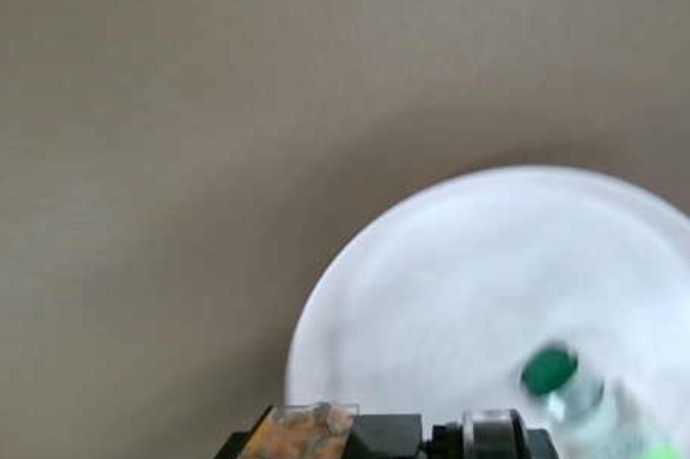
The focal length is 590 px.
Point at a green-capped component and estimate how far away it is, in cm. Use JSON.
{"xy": [551, 368], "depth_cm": 22.9}
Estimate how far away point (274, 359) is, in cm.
25.3
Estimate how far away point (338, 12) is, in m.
0.214
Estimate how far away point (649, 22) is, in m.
0.212
